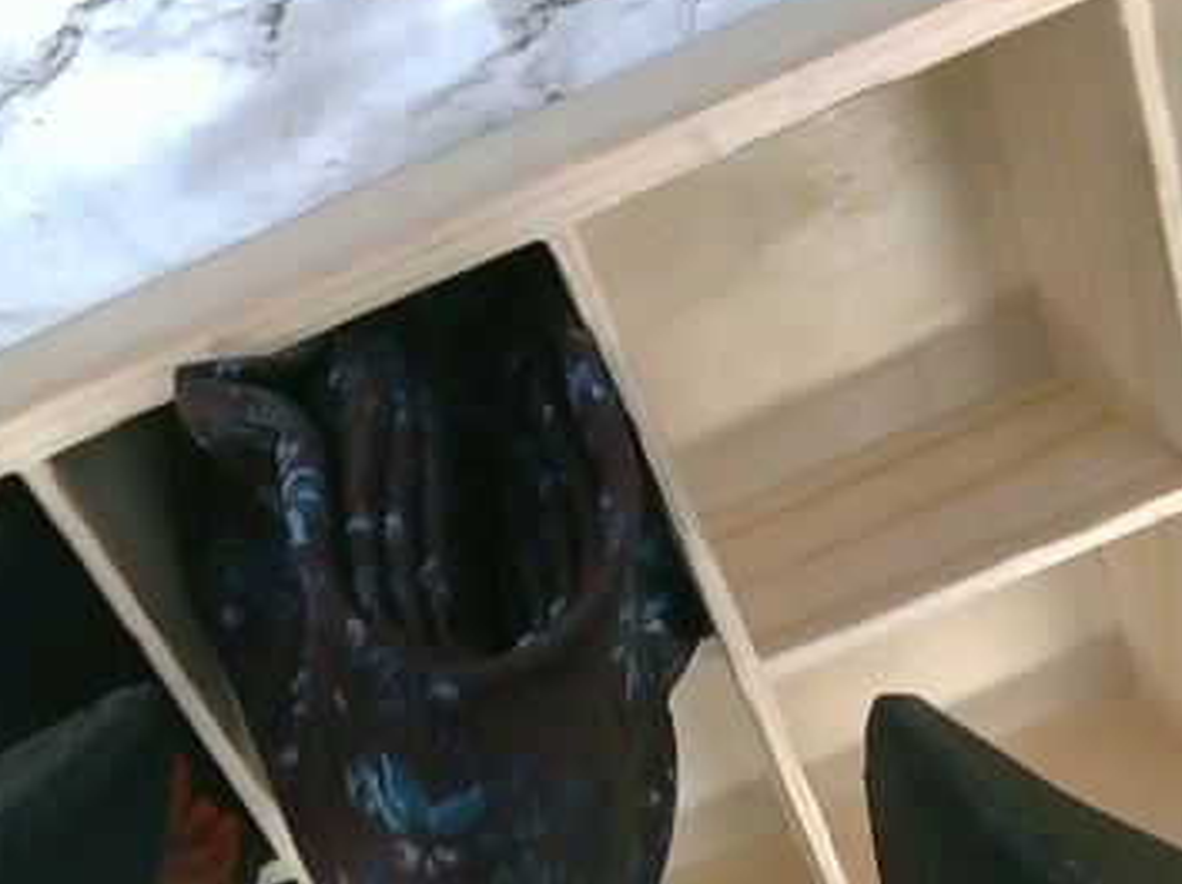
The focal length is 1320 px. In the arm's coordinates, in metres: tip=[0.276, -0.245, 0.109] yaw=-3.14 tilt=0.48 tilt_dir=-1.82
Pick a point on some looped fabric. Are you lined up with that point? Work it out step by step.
Looped fabric: at (436, 574)
Where the gripper would land: (517, 721)
Offset right in the picture ≈ -0.008 m
Offset up in the picture ≈ 0.015 m
Picture right, in the arm's axes = (cos(yaw), sin(yaw)) = (cos(-3.14), sin(-3.14)) = (-1.000, -0.002)
Picture up, in the arm's axes = (-sin(yaw), cos(yaw)) = (0.002, -1.000)
Move = offset right × picture right + offset up × picture up = -0.008 × (-1.000, -0.002) + 0.015 × (0.002, -1.000) = (0.008, -0.015) m
New position = tip + move = (0.276, -0.245) + (0.008, -0.015) = (0.284, -0.260) m
Length of the move = √(0.008² + (-0.015)²) = 0.017 m
Lined up (within 0.02 m)? 0.017 < 0.02, so yes
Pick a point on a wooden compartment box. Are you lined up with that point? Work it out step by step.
Wooden compartment box: at (1113, 303)
Where the gripper would land: (517, 721)
Offset right in the picture ≈ 0.097 m
Offset up in the picture ≈ 0.032 m
Picture right, in the arm's axes = (cos(yaw), sin(yaw)) = (cos(-3.14), sin(-3.14)) = (-1.000, -0.002)
Picture up, in the arm's axes = (-sin(yaw), cos(yaw)) = (0.002, -1.000)
Move = offset right × picture right + offset up × picture up = 0.097 × (-1.000, -0.002) + 0.032 × (0.002, -1.000) = (-0.097, -0.032) m
New position = tip + move = (0.276, -0.245) + (-0.097, -0.032) = (0.179, -0.277) m
Length of the move = √((-0.097)² + (-0.032)²) = 0.102 m
Lined up (within 0.02 m)? 0.102 ≥ 0.02, so no
